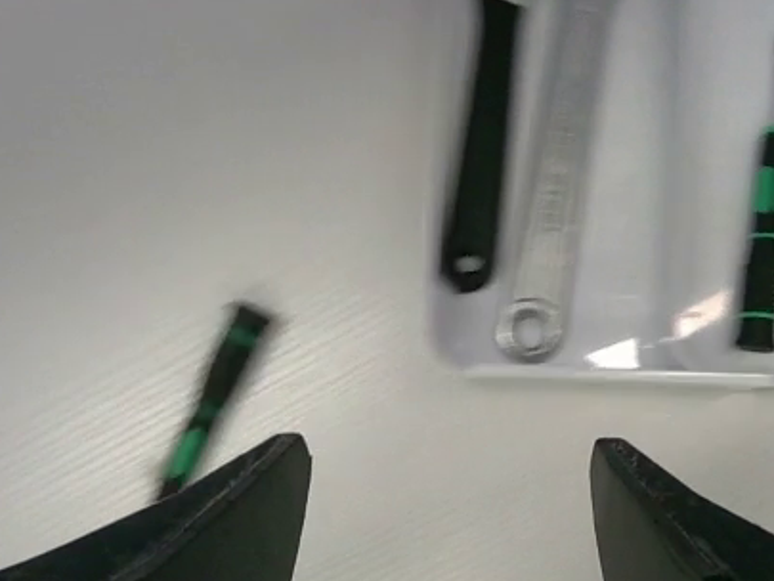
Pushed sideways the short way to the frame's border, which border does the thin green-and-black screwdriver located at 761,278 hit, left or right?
right

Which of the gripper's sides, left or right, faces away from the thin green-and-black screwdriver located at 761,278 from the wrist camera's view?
left

